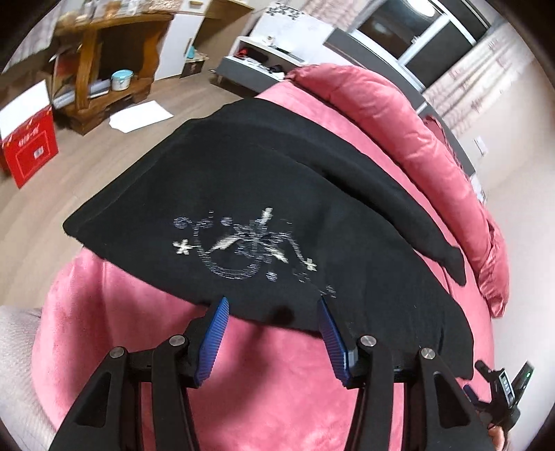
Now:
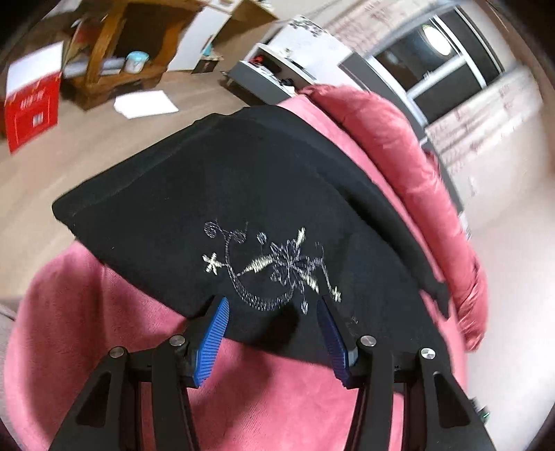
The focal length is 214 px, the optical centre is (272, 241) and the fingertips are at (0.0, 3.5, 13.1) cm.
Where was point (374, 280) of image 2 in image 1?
[356, 250]
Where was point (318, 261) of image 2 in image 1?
[285, 235]
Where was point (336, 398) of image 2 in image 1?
[315, 364]
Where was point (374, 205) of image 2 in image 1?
[356, 178]
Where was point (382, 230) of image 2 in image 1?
[369, 200]
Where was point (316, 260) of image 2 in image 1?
[282, 234]
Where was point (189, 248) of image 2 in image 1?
[163, 239]
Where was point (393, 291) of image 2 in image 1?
[382, 260]
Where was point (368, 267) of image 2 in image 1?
[347, 236]
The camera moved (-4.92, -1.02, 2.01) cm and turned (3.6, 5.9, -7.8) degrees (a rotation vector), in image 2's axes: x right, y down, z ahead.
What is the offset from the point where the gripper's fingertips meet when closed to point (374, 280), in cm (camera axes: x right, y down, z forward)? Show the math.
Match in image 1: (356, 250)
Lens distortion: too large to triangulate
Depth by eye ≈ 22.7 cm
Right of the camera ≈ 11.9 cm
Down from the camera ≈ 4.7 cm
From the fingertips = (right, down, depth) - fingertips = (11.9, 4.7, 22.7) - (0.0, 3.5, 13.1) = (11.9, 1.2, 9.6) cm
Would the fingertips close on that exact spot? no
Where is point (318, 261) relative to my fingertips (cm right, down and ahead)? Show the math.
Match in image 1: (285, 235)
Lens distortion: small
With the camera's turn undone = (285, 235) rotated by (-3.6, -5.9, 7.8) degrees = (263, 249)
Parallax in x = 263 - 318 = -55 px
Pixels from centre = 263 - 272 = -9 px
Depth = (focal length * move right - pixels from centre * move ahead) / parallax = (214 * (-4.92) - (-9) * 2.01) / (-55) = (-1052.88 - (-18.09)) / (-55) = -1034.79 / (-55) = 18.8 cm
Right of the camera = (x - centre x) * depth / focal length = (318 - 272) * 18.8 / 214 = 4.0 cm
Down from the camera = (y - centre y) * depth / focal length = (261 - 241) * 18.8 / 214 = 1.8 cm
From the fingertips = (right, down, depth) - fingertips = (4.0, 1.8, 18.8) - (0.0, 3.5, 13.1) = (4.0, -1.7, 5.7) cm
Would the fingertips close on that exact spot? no
